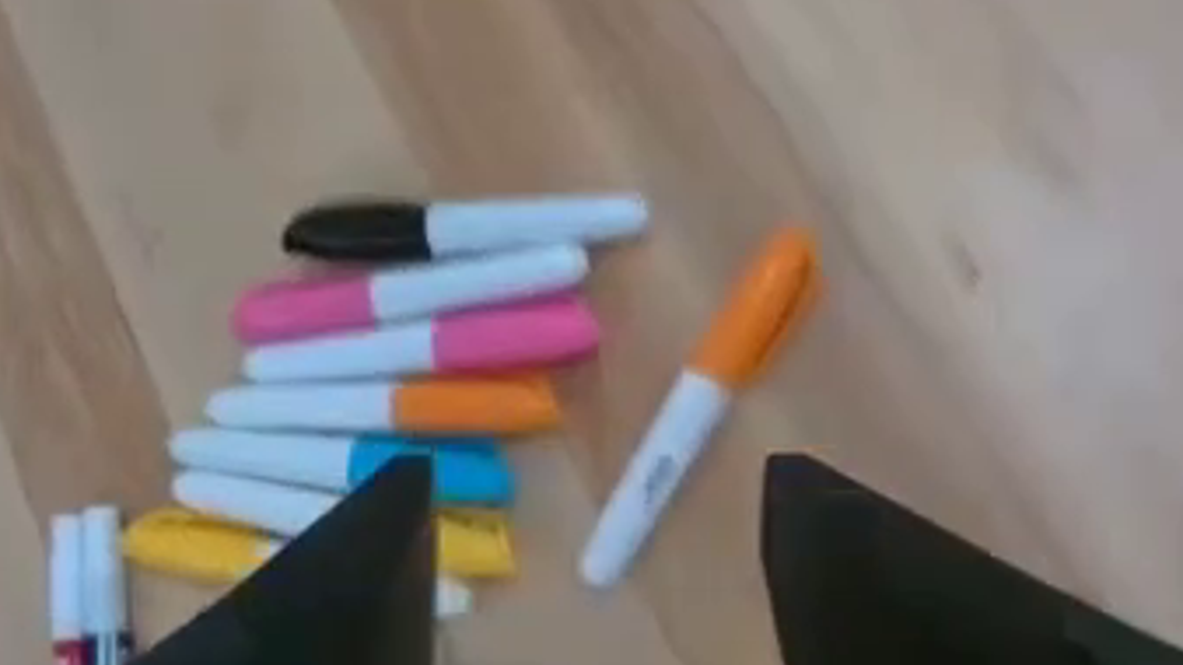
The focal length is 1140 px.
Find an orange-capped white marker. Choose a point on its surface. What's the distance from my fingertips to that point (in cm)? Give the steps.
Where the fingertips would meet: at (599, 488), depth ≈ 10.9 cm
Orange-capped white marker: at (754, 323), depth ≈ 24.2 cm
Forward = object depth - fingertip depth = 24.2 - 10.9 = 13.3 cm
Right of the fingertips ≈ 4.6 cm
Down from the fingertips ≈ -1.2 cm
Total distance = √(forward² + right² + down²) = √(13.3² + 4.6² + (-1.2)²) = 14.1 cm
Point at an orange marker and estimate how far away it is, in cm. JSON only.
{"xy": [435, 407], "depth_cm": 25.7}
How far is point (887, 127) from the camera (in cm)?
24.8
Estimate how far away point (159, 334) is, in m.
0.29
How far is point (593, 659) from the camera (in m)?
0.25
